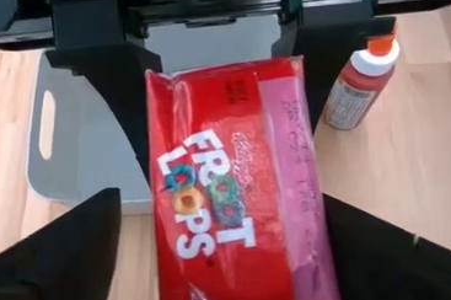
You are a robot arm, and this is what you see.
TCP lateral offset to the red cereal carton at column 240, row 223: Right: 4 millimetres.
